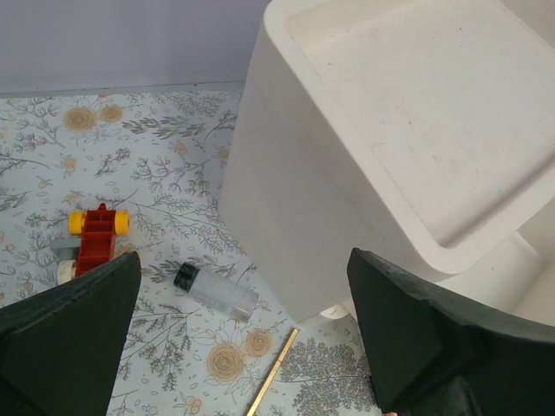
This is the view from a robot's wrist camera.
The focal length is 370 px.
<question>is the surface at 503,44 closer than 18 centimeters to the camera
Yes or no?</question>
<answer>No</answer>
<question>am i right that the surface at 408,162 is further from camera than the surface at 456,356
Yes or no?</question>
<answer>Yes</answer>
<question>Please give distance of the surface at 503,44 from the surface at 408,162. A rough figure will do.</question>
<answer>Best guess: 16 centimeters.</answer>
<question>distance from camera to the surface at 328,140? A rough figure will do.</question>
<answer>It's about 22 centimeters away.</answer>
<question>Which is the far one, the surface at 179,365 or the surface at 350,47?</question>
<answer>the surface at 179,365</answer>
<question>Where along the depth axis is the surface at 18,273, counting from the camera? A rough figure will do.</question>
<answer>It's roughly 38 centimeters from the lens.</answer>
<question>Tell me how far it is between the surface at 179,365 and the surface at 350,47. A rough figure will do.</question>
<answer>About 34 centimeters apart.</answer>
